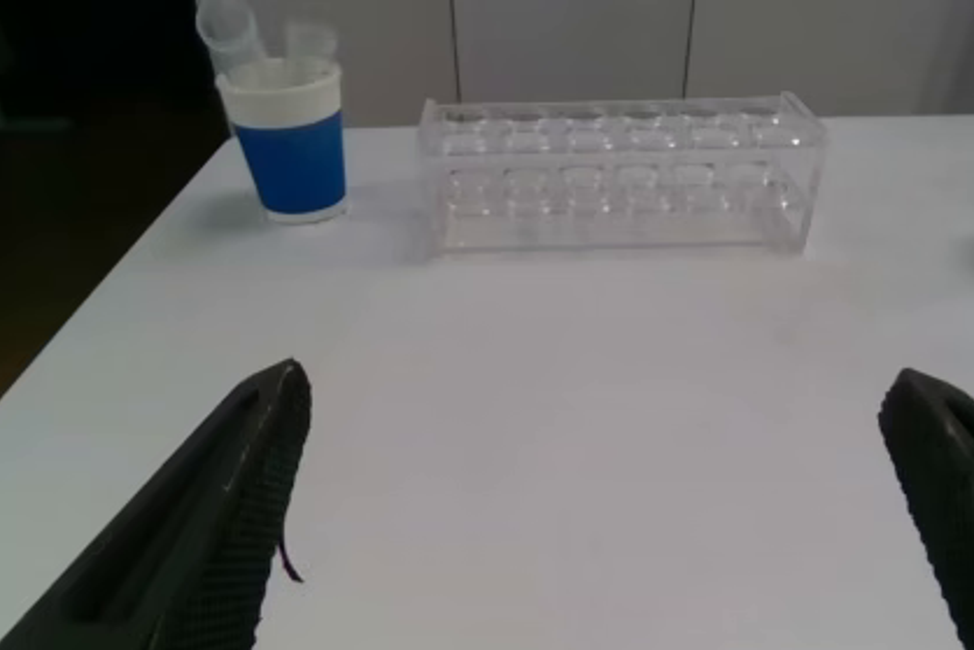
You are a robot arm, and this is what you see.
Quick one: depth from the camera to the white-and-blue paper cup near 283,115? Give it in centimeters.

Somewhere near 46.3 cm.

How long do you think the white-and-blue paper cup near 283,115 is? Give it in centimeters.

Maybe 10.1 cm.

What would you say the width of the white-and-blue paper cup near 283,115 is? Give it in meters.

Looks like 0.063 m.

